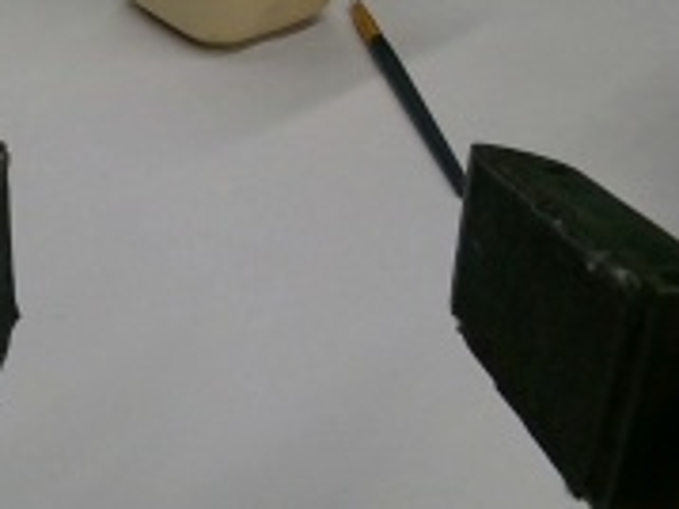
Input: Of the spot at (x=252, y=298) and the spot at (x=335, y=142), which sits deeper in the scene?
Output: That would be the spot at (x=335, y=142).
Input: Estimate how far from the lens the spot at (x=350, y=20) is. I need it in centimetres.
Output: About 39.3 centimeters.
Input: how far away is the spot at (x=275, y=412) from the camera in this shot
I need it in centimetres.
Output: It's 21.0 centimeters away.
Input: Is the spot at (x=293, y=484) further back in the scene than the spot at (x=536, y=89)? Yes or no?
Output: no
